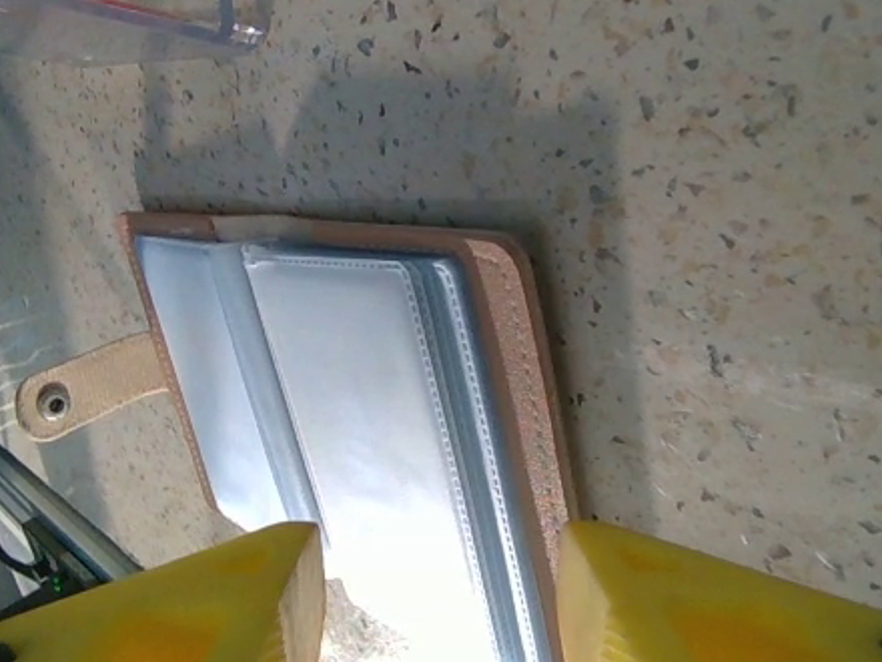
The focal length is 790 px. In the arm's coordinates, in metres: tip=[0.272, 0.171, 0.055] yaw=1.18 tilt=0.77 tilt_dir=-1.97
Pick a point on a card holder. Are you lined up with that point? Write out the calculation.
Card holder: pixel (365, 402)
Where the gripper would land if it went straight down: (649, 392)
Gap right in the picture ≈ -0.056 m
Gap up in the picture ≈ -0.023 m
Picture right, in the arm's axes = (cos(yaw), sin(yaw)) = (cos(1.18), sin(1.18)) = (0.381, 0.925)
Picture up, in the arm's axes = (-sin(yaw), cos(yaw)) = (-0.925, 0.381)
Move = gap right * picture right + gap up * picture up = -0.056 * (0.381, 0.925) + (-0.023) * (-0.925, 0.381) = (0.000, -0.061) m
Goal = tip + move = (0.272, 0.171) + (0.000, -0.061) = (0.272, 0.110) m
Length of the move = sqrt(0.000^2 + (-0.061)^2) = 0.061 m
Lined up (within 0.02 m)? 0.061 >= 0.02, so no
